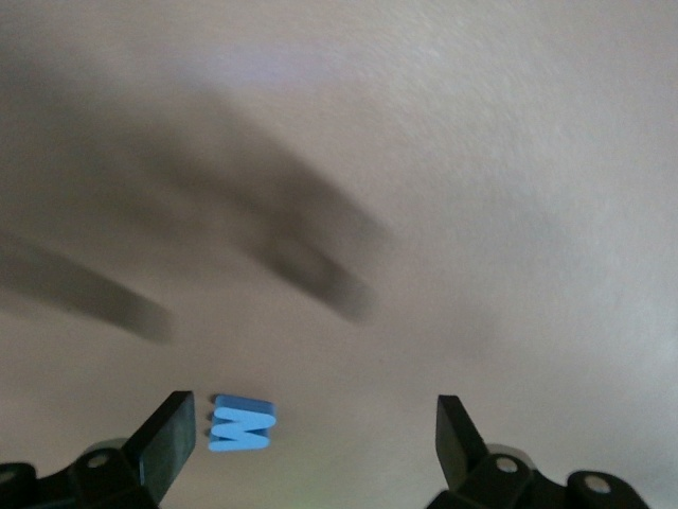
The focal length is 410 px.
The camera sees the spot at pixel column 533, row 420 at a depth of 258 mm.
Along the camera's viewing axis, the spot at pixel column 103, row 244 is 147 mm out.
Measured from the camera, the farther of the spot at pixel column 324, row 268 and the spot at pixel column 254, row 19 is the spot at pixel column 324, row 268.
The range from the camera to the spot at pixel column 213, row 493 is 259 mm.
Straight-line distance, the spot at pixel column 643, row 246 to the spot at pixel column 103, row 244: 225 mm.
